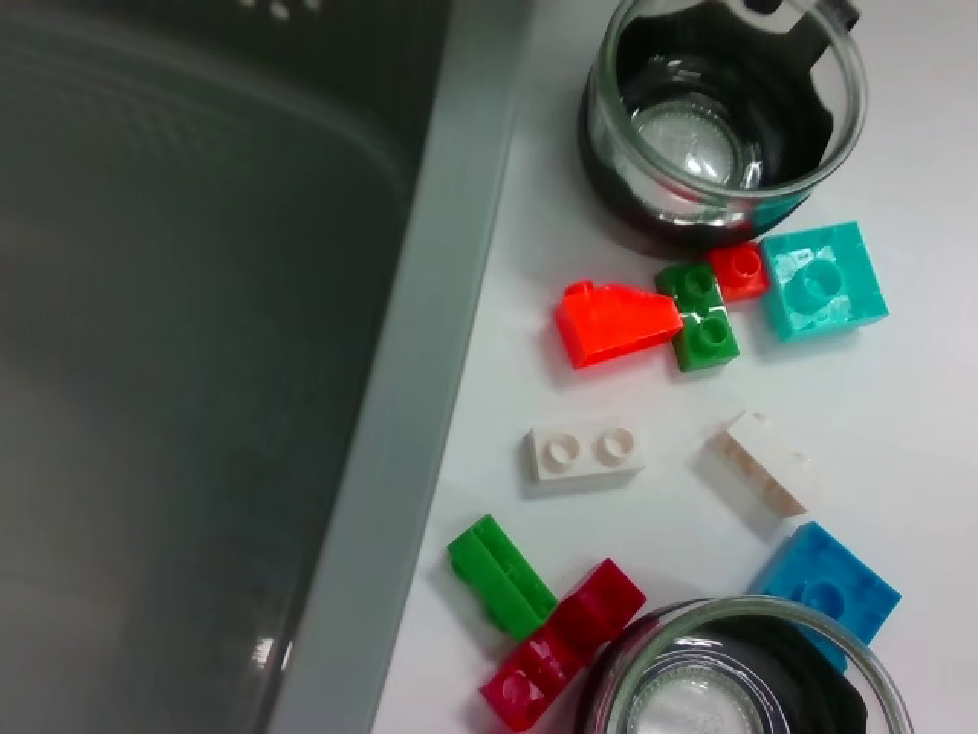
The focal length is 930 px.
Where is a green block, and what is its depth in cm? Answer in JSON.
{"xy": [486, 561], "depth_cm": 25.1}
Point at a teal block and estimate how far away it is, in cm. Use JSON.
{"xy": [822, 291], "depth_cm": 28.8}
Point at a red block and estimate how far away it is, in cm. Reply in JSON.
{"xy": [605, 321], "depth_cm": 27.2}
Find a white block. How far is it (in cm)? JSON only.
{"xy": [596, 447], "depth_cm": 26.7}
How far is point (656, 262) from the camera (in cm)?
29.4
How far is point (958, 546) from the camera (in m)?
0.28
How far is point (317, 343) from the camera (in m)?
0.27
